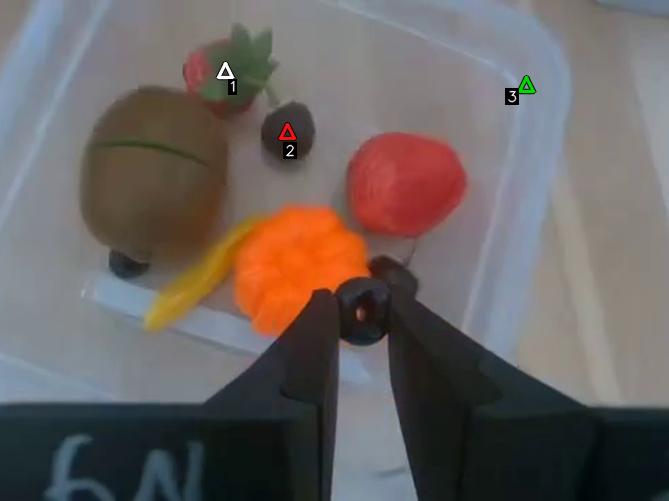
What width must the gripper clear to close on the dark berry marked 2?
About 2.5 cm, judging by the image.
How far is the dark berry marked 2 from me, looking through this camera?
Somewhere near 20.2 cm.
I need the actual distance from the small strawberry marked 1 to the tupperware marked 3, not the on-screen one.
Close to 17.6 cm.
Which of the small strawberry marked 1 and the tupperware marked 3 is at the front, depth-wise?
That would be the small strawberry.
